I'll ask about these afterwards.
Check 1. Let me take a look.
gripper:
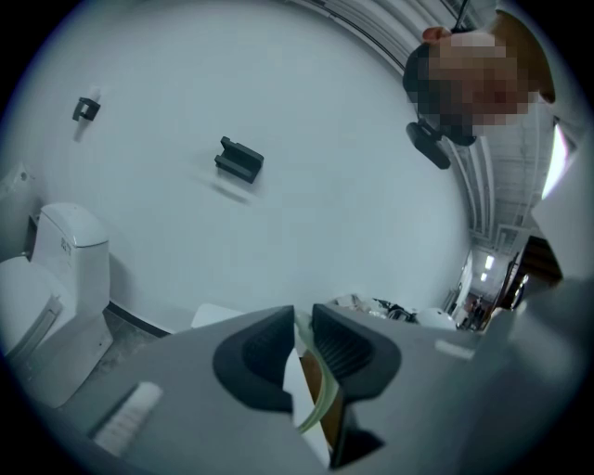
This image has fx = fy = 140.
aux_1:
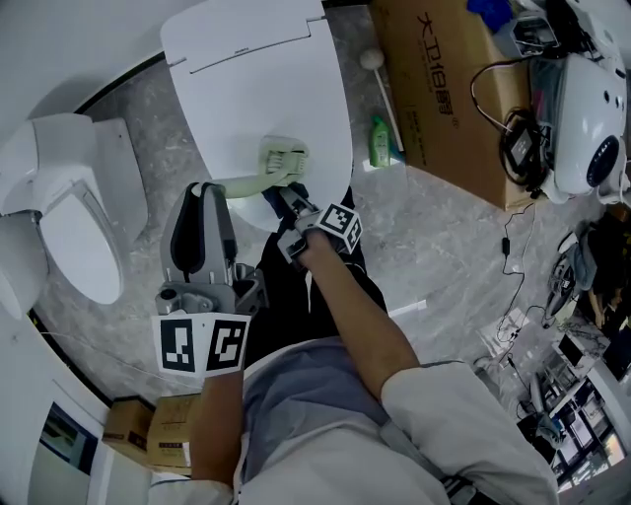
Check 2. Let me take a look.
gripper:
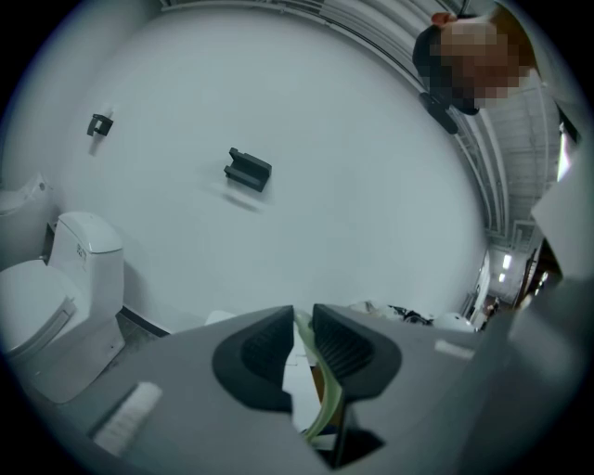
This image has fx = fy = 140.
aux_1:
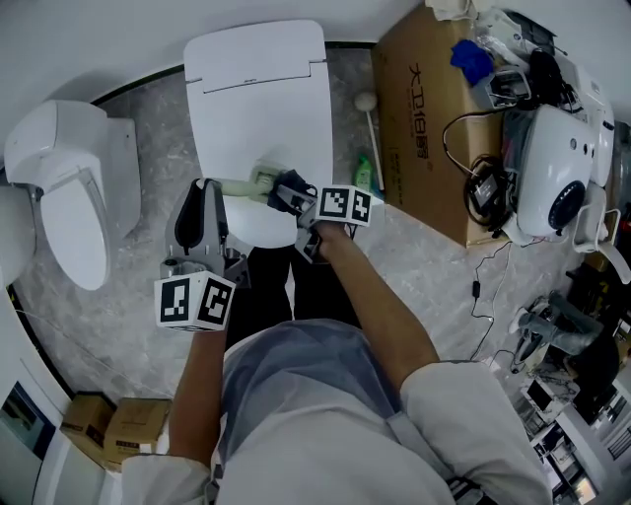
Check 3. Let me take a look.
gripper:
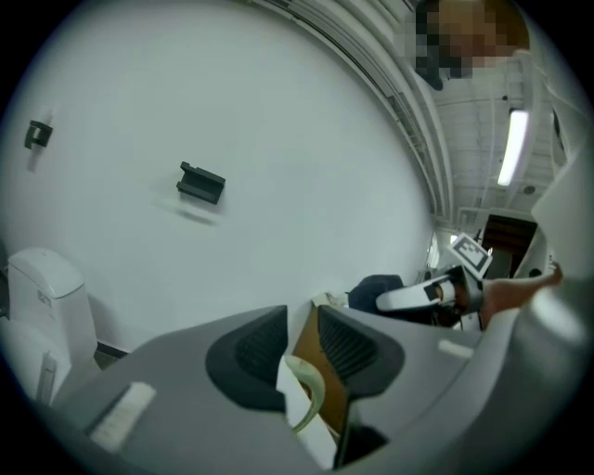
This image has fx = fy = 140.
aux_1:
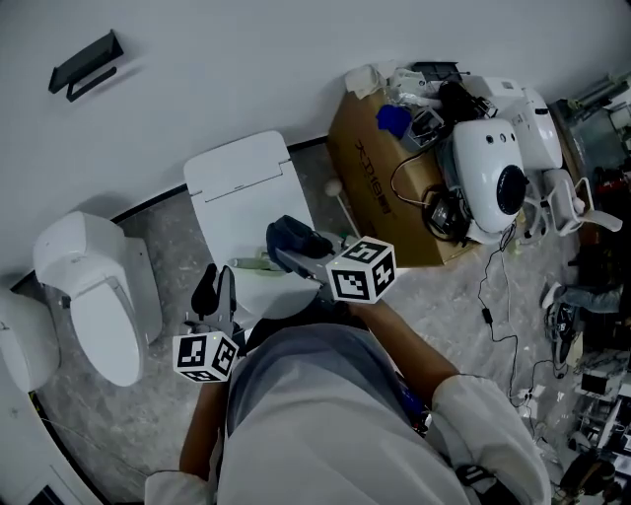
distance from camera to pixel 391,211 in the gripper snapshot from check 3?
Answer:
It's roughly 124.4cm from the lens.
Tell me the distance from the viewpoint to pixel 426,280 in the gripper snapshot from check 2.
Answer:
Close to 91.3cm.
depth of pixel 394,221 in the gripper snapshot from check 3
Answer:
It's 131.9cm away.
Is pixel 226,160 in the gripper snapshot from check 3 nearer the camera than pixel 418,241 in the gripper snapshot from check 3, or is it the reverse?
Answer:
Pretty sure it's pixel 226,160 in the gripper snapshot from check 3.
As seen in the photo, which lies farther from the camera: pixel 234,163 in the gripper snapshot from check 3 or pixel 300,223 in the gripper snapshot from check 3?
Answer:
Pixel 300,223 in the gripper snapshot from check 3 sits farther back.
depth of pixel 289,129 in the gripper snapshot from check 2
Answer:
About 54.8cm from the camera.
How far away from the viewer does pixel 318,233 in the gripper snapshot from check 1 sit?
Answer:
About 67.9cm from the camera.
